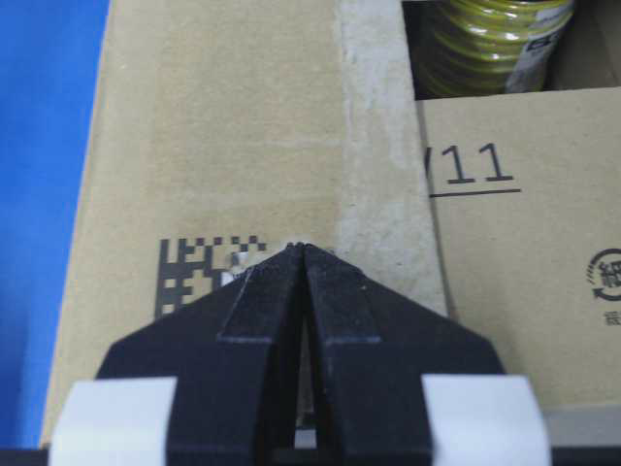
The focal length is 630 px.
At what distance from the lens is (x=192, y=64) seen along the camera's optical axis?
0.588 feet

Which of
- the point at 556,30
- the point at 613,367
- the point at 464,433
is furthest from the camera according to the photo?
the point at 556,30

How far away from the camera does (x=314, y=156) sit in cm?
16.5

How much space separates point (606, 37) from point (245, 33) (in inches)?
7.61

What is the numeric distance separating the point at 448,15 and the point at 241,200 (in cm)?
18.1

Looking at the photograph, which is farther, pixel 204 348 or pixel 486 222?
pixel 486 222

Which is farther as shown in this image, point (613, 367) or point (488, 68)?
point (488, 68)

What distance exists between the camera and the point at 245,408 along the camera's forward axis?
0.08 m

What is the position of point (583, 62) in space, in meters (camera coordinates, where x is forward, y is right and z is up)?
(0.312, 0.137, 0.089)

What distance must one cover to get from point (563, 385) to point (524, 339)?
13 mm

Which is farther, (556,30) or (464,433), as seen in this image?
(556,30)

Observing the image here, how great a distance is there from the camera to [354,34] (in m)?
0.18

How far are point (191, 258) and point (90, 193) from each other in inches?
1.34

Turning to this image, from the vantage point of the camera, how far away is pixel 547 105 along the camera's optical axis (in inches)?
6.78

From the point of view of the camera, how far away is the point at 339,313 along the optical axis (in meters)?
0.11

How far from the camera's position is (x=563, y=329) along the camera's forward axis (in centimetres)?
14.6

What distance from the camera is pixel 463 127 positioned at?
0.558 feet

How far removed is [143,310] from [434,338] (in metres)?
0.08

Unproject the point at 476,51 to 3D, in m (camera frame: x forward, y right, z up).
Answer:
(0.297, 0.080, 0.090)

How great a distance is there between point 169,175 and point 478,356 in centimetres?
10.1

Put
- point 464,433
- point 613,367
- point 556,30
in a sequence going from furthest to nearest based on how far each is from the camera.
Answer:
point 556,30
point 613,367
point 464,433

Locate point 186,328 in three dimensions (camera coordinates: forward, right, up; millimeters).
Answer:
(102, -19, -14)

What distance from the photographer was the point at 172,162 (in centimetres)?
16.6
